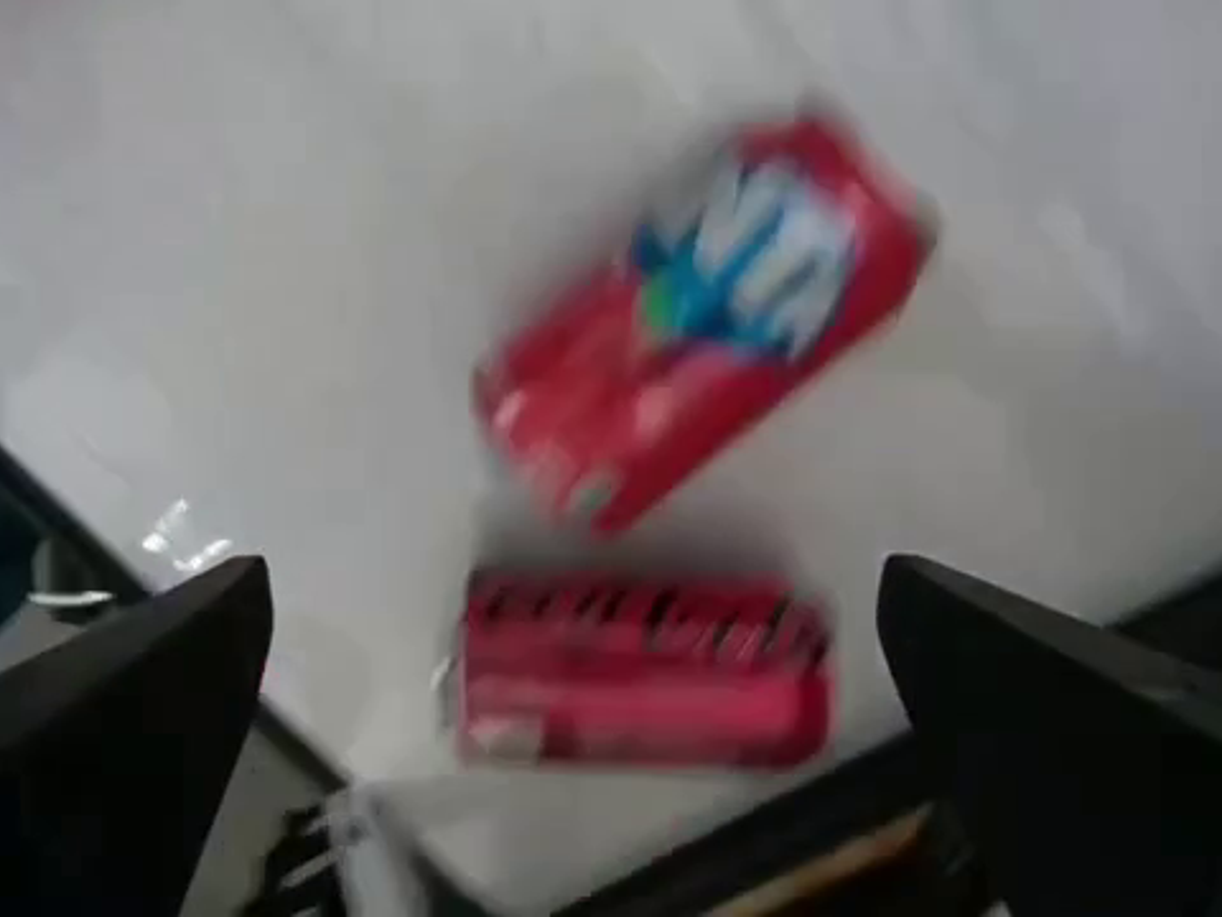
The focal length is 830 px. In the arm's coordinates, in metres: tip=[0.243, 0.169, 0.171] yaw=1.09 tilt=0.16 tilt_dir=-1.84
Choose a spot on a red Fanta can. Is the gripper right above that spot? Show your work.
Red Fanta can: at (698, 322)
Going straight down, the gripper lands at: (618, 356)
Gap right in the picture ≈ 0.020 m
Gap up in the picture ≈ 0.010 m
Picture right, in the arm's axes = (cos(yaw), sin(yaw)) = (cos(1.09), sin(1.09)) = (0.462, 0.887)
Picture up, in the arm's axes = (-sin(yaw), cos(yaw)) = (-0.887, 0.462)
Move = gap right × picture right + gap up × picture up = 0.020 × (0.462, 0.887) + 0.010 × (-0.887, 0.462) = (0.000, 0.022) m
Target = tip + move = (0.243, 0.169) + (0.000, 0.022) = (0.243, 0.191) m
Length of the move = √(0.000² + 0.022²) = 0.022 m
Lined up (within 0.02 m)? 0.022 ≥ 0.02, so no
